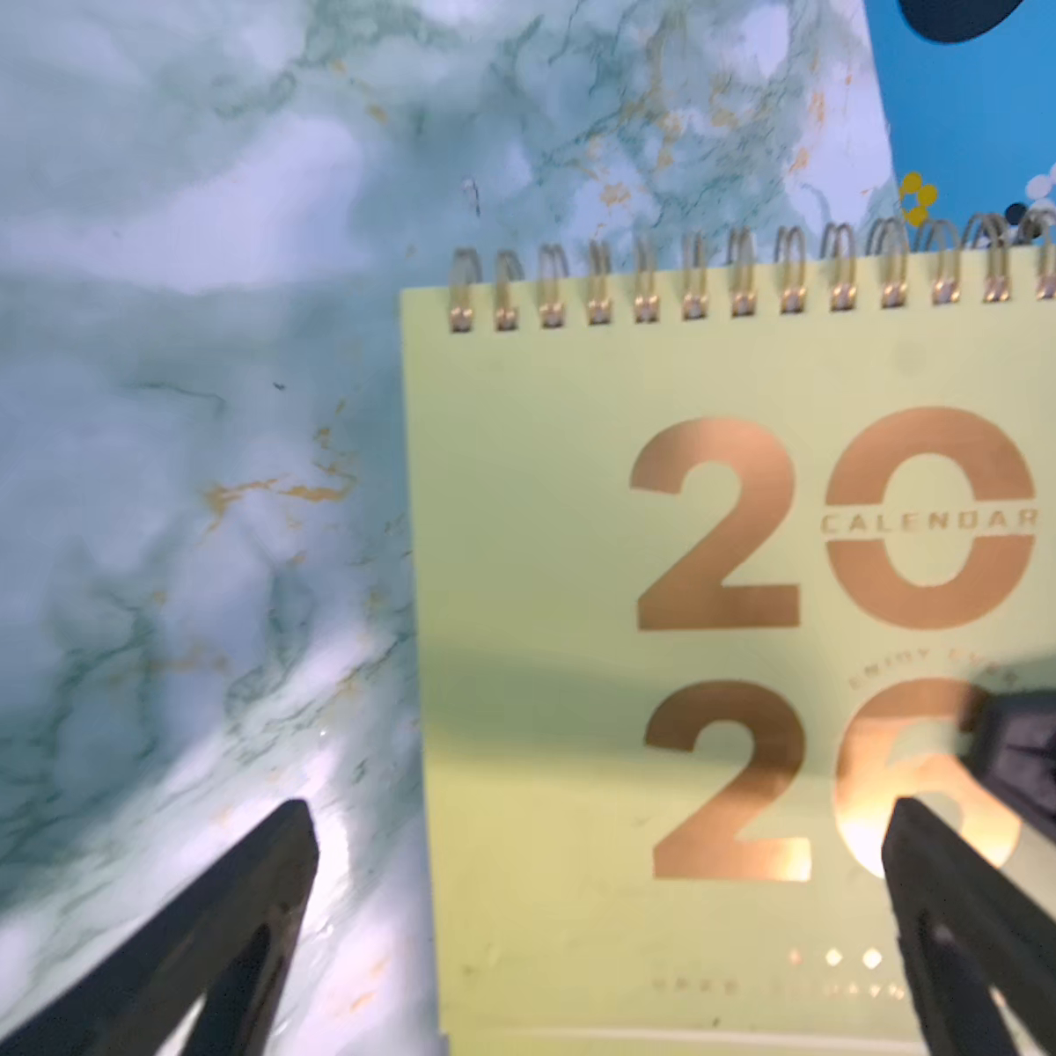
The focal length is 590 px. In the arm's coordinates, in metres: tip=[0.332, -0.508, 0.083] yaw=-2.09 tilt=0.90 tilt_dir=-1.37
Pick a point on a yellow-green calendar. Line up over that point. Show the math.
Yellow-green calendar: pixel (803, 500)
Where the gripper would land: (511, 789)
Offset right in the picture ≈ 0.031 m
Offset up in the picture ≈ 0.050 m
Picture right, in the arm's axes = (cos(yaw), sin(yaw)) = (cos(-2.09), sin(-2.09)) = (-0.496, -0.868)
Picture up, in the arm's axes = (-sin(yaw), cos(yaw)) = (0.868, -0.496)
Move = offset right · picture right + offset up · picture up = 0.031 · (-0.496, -0.868) + 0.050 · (0.868, -0.496) = (0.028, -0.052) m
Goal = tip + move = (0.332, -0.508) + (0.028, -0.052) = (0.360, -0.560) m
Distance to move = √(0.028² + (-0.052)²) = 0.059 m
Lined up to begin with (within 0.02 m)? 0.059 ≥ 0.02, so no
